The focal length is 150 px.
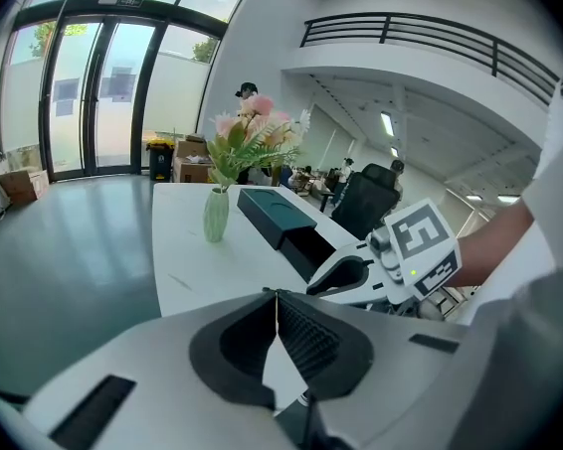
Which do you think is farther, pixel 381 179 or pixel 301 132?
pixel 381 179

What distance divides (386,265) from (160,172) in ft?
9.23

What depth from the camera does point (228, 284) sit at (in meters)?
0.27

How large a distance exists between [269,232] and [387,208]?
1.30 meters

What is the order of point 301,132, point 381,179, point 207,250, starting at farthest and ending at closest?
point 381,179, point 207,250, point 301,132

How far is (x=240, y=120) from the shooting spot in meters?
0.21

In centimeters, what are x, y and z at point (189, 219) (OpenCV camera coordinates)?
(-25.8, -1.5, 38.1)

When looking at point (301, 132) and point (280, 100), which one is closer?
point (301, 132)

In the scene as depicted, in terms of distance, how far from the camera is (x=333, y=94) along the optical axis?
9.462 feet

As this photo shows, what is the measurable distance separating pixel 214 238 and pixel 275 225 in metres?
0.15

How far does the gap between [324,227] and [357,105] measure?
4.05 metres

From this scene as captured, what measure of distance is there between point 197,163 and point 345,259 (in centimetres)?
211.3

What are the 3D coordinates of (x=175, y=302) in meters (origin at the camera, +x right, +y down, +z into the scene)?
(-0.171, 0.129, 0.200)

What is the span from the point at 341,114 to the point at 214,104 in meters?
3.62

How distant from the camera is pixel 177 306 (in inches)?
7.73

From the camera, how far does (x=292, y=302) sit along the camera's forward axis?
0.09 meters

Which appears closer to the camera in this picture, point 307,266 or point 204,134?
point 307,266

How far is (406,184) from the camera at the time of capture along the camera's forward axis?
3.69 m

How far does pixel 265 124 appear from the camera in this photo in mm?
212

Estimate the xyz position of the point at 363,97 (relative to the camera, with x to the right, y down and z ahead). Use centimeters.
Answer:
(178.8, -270.4, 238.4)

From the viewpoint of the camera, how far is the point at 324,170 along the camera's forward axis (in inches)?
182.89

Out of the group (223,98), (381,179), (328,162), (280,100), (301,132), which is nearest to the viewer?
(301,132)

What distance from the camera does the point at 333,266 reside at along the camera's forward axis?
0.22 meters
